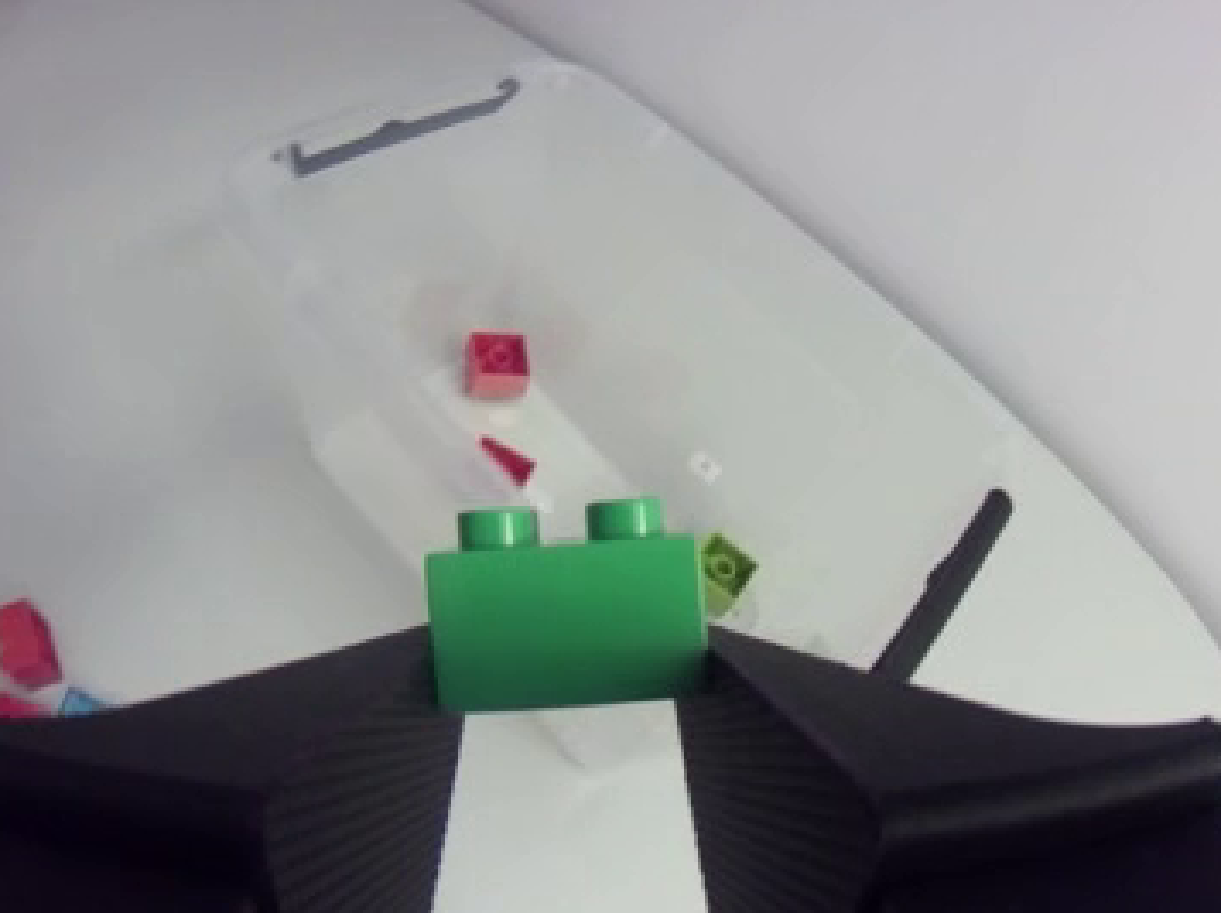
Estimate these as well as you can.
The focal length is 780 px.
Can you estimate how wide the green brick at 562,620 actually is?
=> 1.9 cm
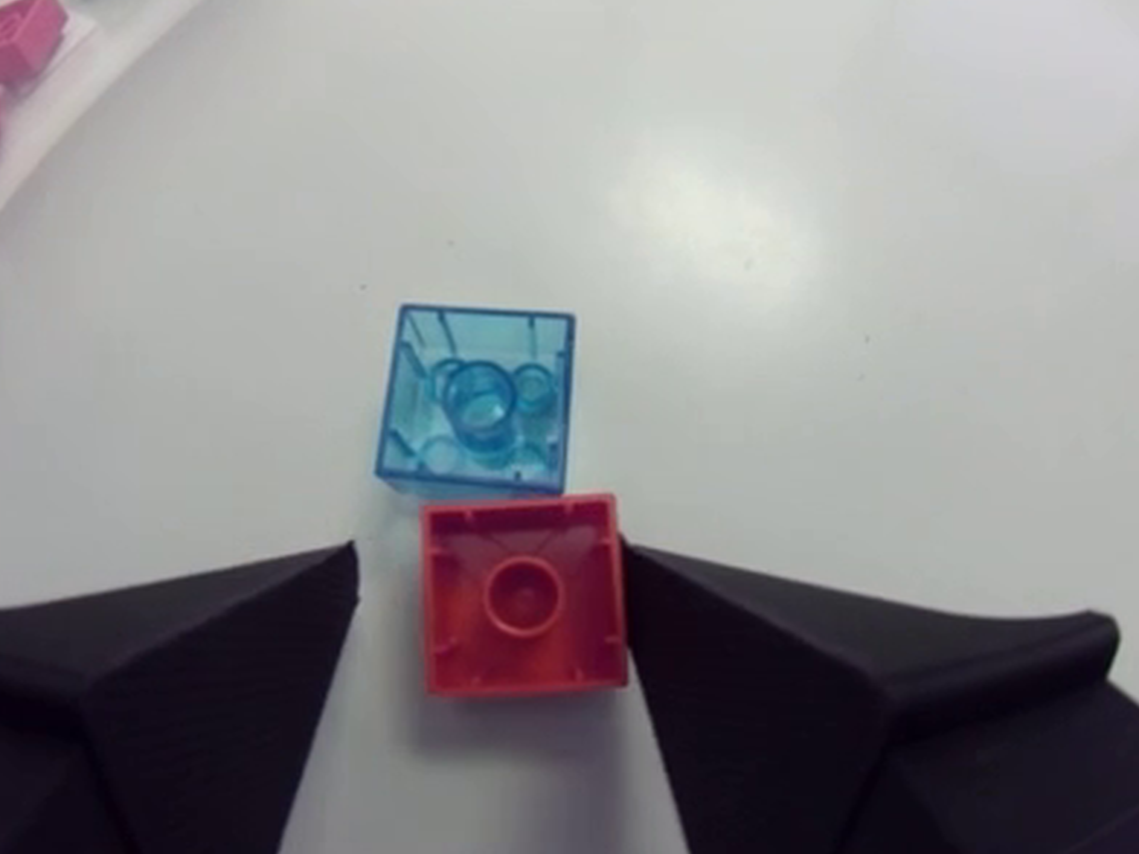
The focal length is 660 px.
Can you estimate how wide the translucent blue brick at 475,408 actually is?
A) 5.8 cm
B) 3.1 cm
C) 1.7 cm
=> B
